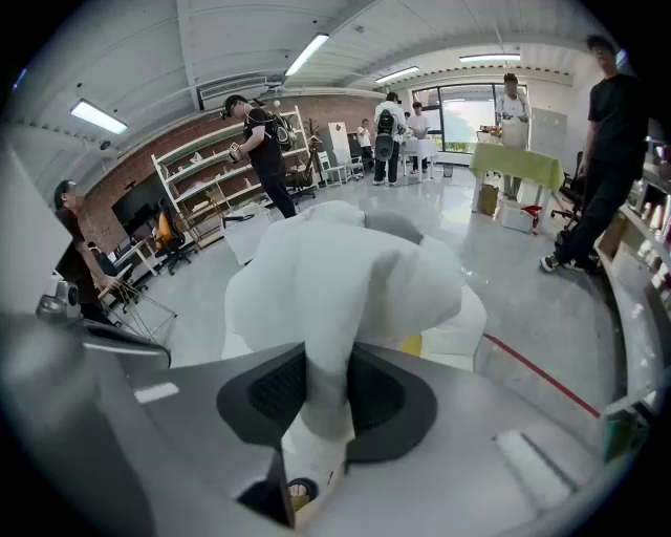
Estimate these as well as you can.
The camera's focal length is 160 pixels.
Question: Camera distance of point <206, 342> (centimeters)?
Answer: Approx. 87.7 centimeters.

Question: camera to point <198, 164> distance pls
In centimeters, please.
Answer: Approx. 209.1 centimeters.

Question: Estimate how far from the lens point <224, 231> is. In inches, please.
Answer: Approx. 50.2 inches.

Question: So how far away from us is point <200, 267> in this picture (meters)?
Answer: Approx. 1.846 meters.

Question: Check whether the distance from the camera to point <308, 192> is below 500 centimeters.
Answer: Yes.

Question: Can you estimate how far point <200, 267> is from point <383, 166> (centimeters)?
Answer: Approx. 343.2 centimeters.

